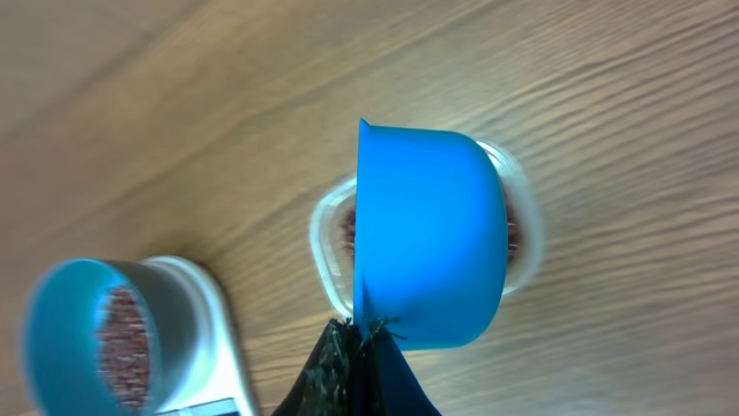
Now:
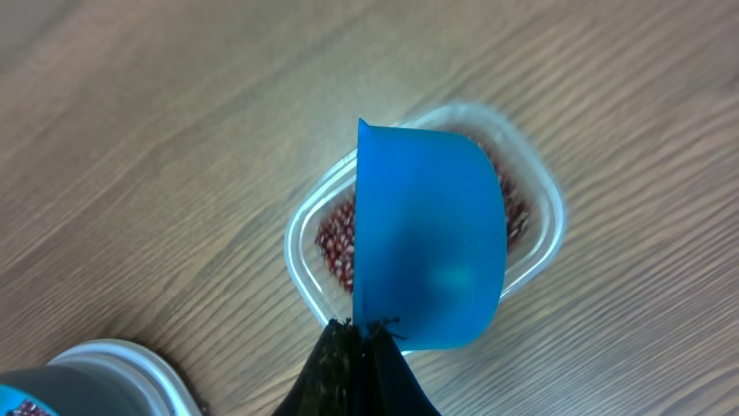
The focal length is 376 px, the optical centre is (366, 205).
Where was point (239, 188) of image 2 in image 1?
[297, 166]
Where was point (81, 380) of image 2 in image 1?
[158, 281]
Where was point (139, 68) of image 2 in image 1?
[244, 54]
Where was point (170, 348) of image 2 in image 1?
[222, 276]
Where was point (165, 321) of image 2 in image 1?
[222, 256]
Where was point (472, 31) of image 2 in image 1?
[522, 70]
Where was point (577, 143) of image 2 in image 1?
[596, 192]
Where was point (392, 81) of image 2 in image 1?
[439, 102]
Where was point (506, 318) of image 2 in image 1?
[488, 329]
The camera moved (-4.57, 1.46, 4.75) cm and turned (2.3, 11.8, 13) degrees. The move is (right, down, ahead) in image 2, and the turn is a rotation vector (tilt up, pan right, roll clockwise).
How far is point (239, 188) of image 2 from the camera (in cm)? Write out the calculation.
Match in image 1: (297, 166)
Lens distortion: small
With the camera's turn undone = (297, 166) rotated by (-2.3, -11.8, -13) degrees = (208, 206)
Shift in x = 208 - 239 = -31 px
Pixels from centre = 208 - 366 = -158 px
Depth = (focal length * move right - pixels from centre * move ahead) / shift = (376 * (-4.57) - (-158) * 4.75) / (-31) = (-1718.32 - (-750.5)) / (-31) = -967.82 / (-31) = 31.2 cm
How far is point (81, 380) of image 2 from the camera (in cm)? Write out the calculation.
Match in image 1: (158, 281)
Lens distortion: small
With the camera's turn undone = (158, 281) rotated by (-2.3, -11.8, -13) degrees = (69, 371)
Shift in x = 69 - 81 = -12 px
Pixels from centre = 69 - 366 = -297 px
Depth = (focal length * move right - pixels from centre * move ahead) / shift = (376 * (-4.57) - (-297) * 4.75) / (-12) = (-1718.32 - (-1410.75)) / (-12) = -307.57 / (-12) = 25.6 cm
